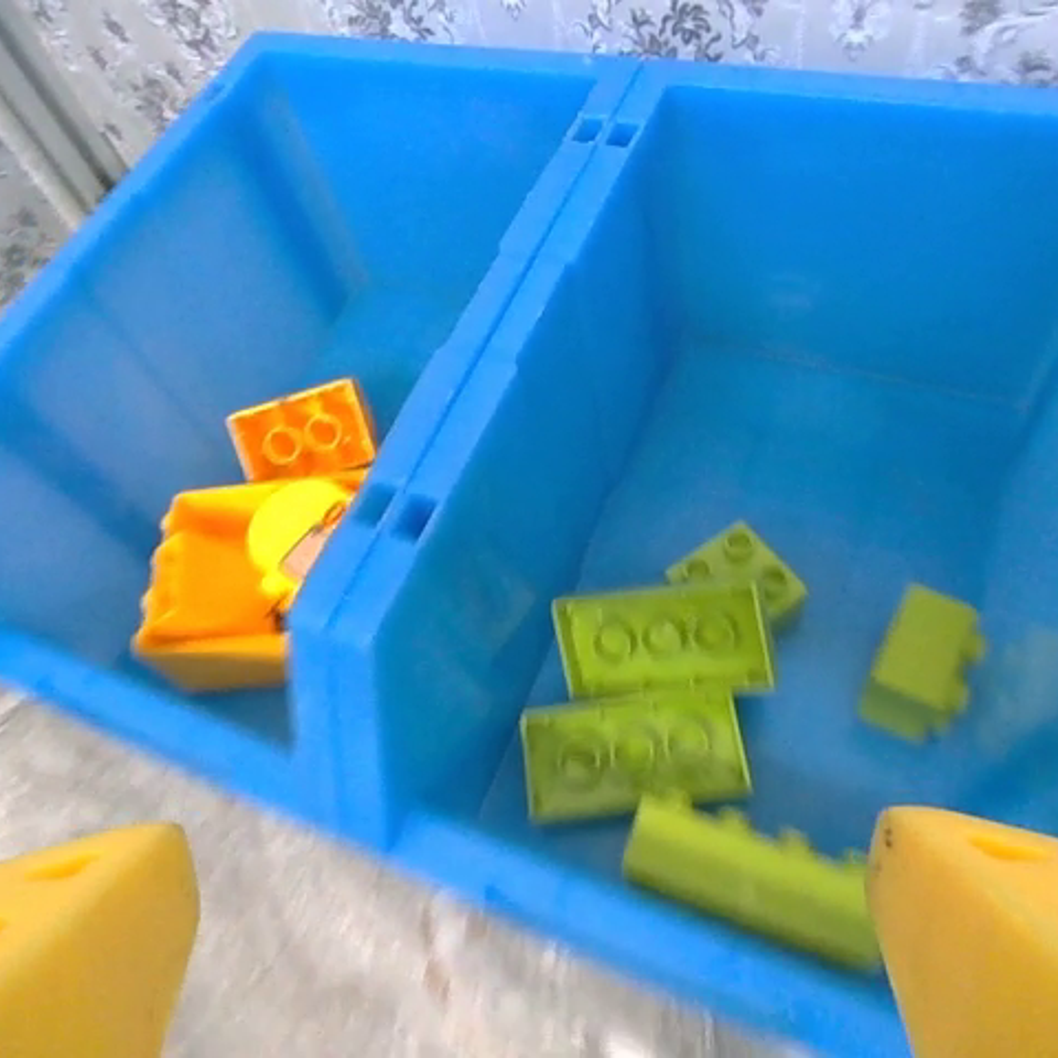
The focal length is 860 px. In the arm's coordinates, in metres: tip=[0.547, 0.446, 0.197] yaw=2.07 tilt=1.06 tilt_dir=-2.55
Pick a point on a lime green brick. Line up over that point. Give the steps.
Lime green brick: pixel (918, 688)
Going straight down, the gripper lands at: (642, 1018)
Offset right in the image ≈ 0.084 m
Offset up in the image ≈ 0.071 m
Image right, in the arm's axes = (cos(yaw), sin(yaw)) = (cos(2.07), sin(2.07)) = (-0.479, 0.878)
Image up, in the arm's axes = (-sin(yaw), cos(yaw)) = (-0.878, -0.479)
Move = offset right × image right + offset up × image up = 0.084 × (-0.479, 0.878) + 0.071 × (-0.878, -0.479) = (-0.103, 0.040) m
Goal = tip + move = (0.547, 0.446) + (-0.103, 0.040) = (0.444, 0.486) m
Length of the move = √((-0.103)² + 0.040²) = 0.110 m
Already lined up (within 0.02 m)? 0.110 ≥ 0.02, so no
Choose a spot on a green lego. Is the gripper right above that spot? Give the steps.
Green lego: pixel (609, 750)
Going straight down, the gripper lands at: (642, 1018)
Offset right in the image ≈ -0.001 m
Offset up in the image ≈ 0.067 m
Image right, in the arm's axes = (cos(yaw), sin(yaw)) = (cos(2.07), sin(2.07)) = (-0.479, 0.878)
Image up, in the arm's axes = (-sin(yaw), cos(yaw)) = (-0.878, -0.479)
Move = offset right × image right + offset up × image up = -0.001 × (-0.479, 0.878) + 0.067 × (-0.878, -0.479) = (-0.058, -0.033) m
Goal = tip + move = (0.547, 0.446) + (-0.058, -0.033) = (0.489, 0.413) m
Length of the move = √((-0.058)² + (-0.033)²) = 0.067 m
Lined up (within 0.02 m)? 0.067 ≥ 0.02, so no
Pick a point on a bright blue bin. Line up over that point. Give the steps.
Bright blue bin: pixel (878, 320)
Going straight down, the gripper lands at: (642, 1018)
Offset right in the image ≈ 0.104 m
Offset up in the image ≈ 0.202 m
Image right, in the arm's axes = (cos(yaw), sin(yaw)) = (cos(2.07), sin(2.07)) = (-0.479, 0.878)
Image up, in the arm's axes = (-sin(yaw), cos(yaw)) = (-0.878, -0.479)
Move = offset right × image right + offset up × image up = 0.104 × (-0.479, 0.878) + 0.202 × (-0.878, -0.479) = (-0.227, -0.005) m
Goal = tip + move = (0.547, 0.446) + (-0.227, -0.005) = (0.320, 0.441) m
Length of the move = √((-0.227)² + (-0.005)²) = 0.227 m
Already lined up (within 0.02 m)? 0.227 ≥ 0.02, so no
